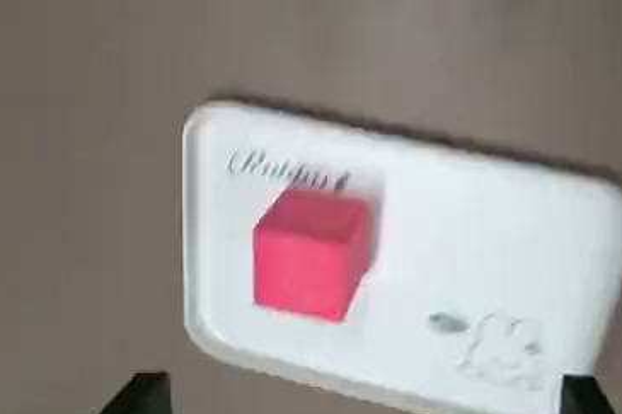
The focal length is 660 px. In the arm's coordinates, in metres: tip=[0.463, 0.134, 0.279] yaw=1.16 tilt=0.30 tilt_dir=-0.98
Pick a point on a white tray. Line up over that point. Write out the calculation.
White tray: at (488, 293)
Spot straight below the gripper: (472, 88)
Offset right in the image: about 0.015 m
Offset up in the image: about -0.149 m
Image right, in the arm's axes = (cos(yaw), sin(yaw)) = (cos(1.16), sin(1.16)) = (0.399, 0.917)
Image up, in the arm's axes = (-sin(yaw), cos(yaw)) = (-0.917, 0.399)
Move = offset right * image right + offset up * image up = 0.015 * (0.399, 0.917) + (-0.149) * (-0.917, 0.399) = (0.143, -0.046) m
Goal = tip + move = (0.463, 0.134) + (0.143, -0.046) = (0.606, 0.088) m
Distance to move = sqrt(0.143^2 + (-0.046)^2) = 0.150 m
Lined up already (within 0.02 m)? 0.150 >= 0.02, so no
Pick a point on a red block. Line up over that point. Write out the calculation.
Red block: at (312, 237)
Spot straight below the gripper: (472, 88)
Offset right in the image: about -0.093 m
Offset up in the image: about -0.086 m
Image right, in the arm's axes = (cos(yaw), sin(yaw)) = (cos(1.16), sin(1.16)) = (0.399, 0.917)
Image up, in the arm's axes = (-sin(yaw), cos(yaw)) = (-0.917, 0.399)
Move = offset right * image right + offset up * image up = -0.093 * (0.399, 0.917) + (-0.086) * (-0.917, 0.399) = (0.042, -0.120) m
Goal = tip + move = (0.463, 0.134) + (0.042, -0.120) = (0.505, 0.014) m
Distance to move = sqrt(0.042^2 + (-0.120)^2) = 0.127 m
Lined up already (within 0.02 m)? 0.127 >= 0.02, so no
